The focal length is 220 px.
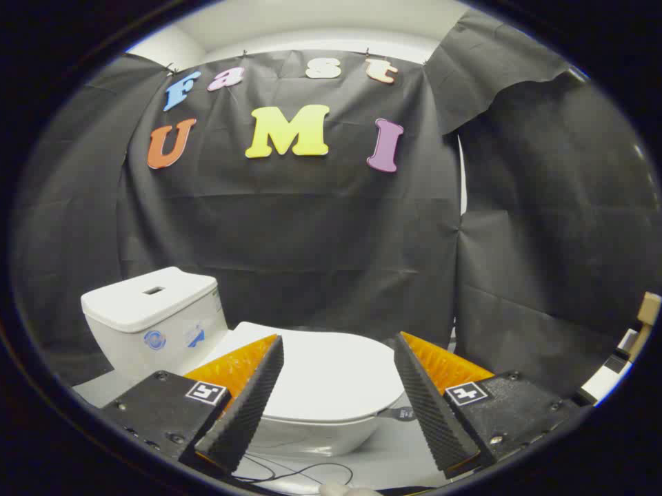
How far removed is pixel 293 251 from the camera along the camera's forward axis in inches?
40.80

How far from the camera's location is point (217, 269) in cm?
103.1

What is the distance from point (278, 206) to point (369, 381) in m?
0.872

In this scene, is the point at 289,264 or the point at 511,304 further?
the point at 289,264

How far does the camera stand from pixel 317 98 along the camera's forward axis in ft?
2.878

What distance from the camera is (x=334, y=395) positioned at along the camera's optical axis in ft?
1.135

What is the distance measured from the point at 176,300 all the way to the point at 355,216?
32.78 inches

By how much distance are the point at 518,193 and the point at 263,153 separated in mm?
1089

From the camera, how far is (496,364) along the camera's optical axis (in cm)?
56.0

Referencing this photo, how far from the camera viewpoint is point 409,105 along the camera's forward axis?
87.0cm

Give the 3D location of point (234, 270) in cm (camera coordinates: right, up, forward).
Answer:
(-48.8, -12.7, 103.9)

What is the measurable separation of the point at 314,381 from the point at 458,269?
88.0 centimetres

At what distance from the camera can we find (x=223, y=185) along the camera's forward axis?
3.113 feet

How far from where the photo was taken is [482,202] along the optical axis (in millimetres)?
765

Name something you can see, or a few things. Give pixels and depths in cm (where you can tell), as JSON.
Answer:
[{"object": "thin dark cable", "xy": [298, 472]}, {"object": "black cloth", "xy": [309, 248], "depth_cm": 103.7}, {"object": "tank", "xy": [154, 318]}, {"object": "lid", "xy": [327, 375]}, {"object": "bowl", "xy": [316, 436]}, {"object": "pale floor", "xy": [392, 458]}]

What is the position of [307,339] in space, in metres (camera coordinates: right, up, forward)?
(-0.066, -0.284, 0.555)
